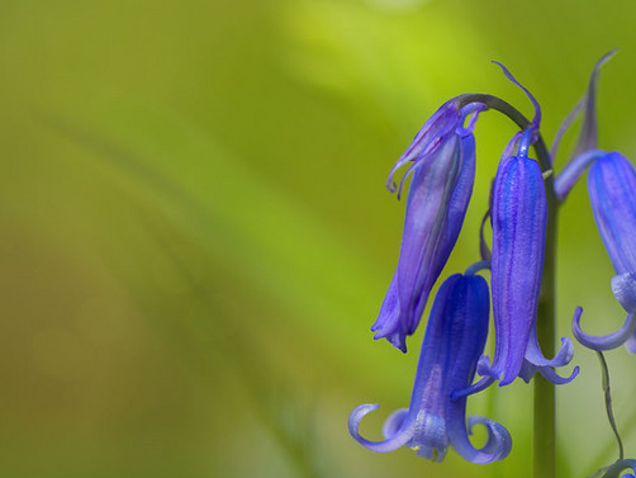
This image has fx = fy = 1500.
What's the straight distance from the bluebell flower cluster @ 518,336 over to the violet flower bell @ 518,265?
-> 0.6 centimetres
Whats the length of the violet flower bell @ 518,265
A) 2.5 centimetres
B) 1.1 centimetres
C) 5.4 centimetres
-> A
